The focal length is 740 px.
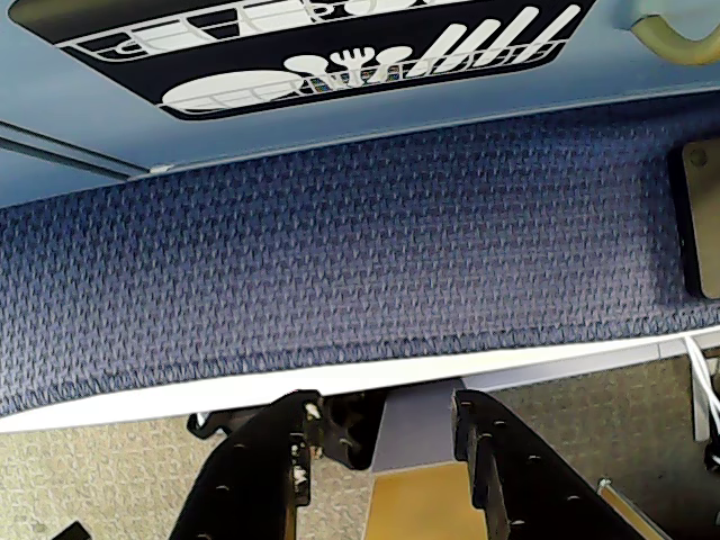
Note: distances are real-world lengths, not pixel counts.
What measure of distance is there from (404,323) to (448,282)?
0.02 metres

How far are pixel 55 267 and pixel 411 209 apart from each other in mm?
129

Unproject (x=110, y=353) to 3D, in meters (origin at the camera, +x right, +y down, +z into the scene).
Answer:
(-0.099, 0.032, 0.262)

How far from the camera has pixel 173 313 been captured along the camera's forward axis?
0.26 meters

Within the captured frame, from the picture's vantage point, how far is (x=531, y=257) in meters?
0.26

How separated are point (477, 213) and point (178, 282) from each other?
4.22 inches

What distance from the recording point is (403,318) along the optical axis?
25.8cm

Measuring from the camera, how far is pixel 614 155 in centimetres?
25.0

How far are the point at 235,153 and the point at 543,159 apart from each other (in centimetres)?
10.5

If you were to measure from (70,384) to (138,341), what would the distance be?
3.2 cm

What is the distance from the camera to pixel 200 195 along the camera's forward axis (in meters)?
0.25

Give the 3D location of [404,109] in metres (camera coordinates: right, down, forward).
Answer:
(0.006, -0.048, 0.228)

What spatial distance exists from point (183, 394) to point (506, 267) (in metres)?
0.13

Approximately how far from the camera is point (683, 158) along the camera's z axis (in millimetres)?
242

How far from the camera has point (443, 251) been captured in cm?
25.5

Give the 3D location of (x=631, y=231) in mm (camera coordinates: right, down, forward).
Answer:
(86, -12, 254)

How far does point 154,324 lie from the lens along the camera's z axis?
0.852 feet

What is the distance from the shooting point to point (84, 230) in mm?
256
